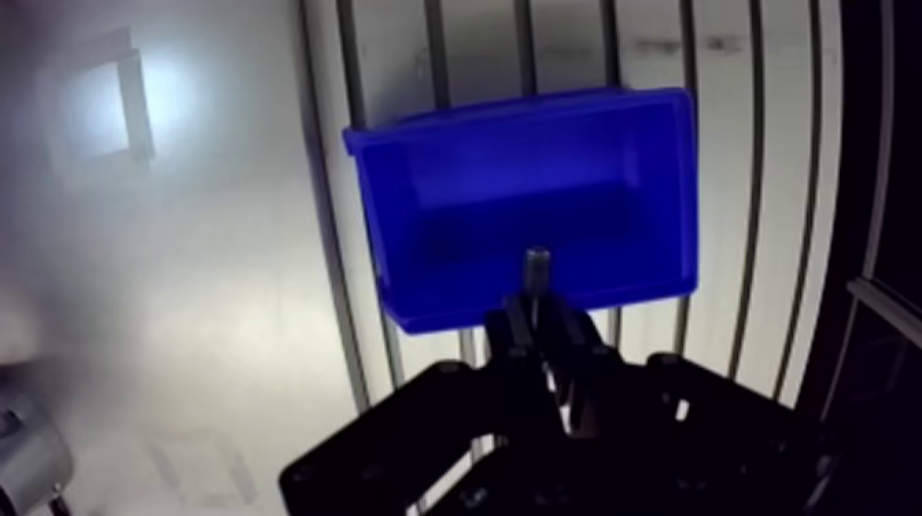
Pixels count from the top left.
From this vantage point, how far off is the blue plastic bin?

approx. 29.9 centimetres

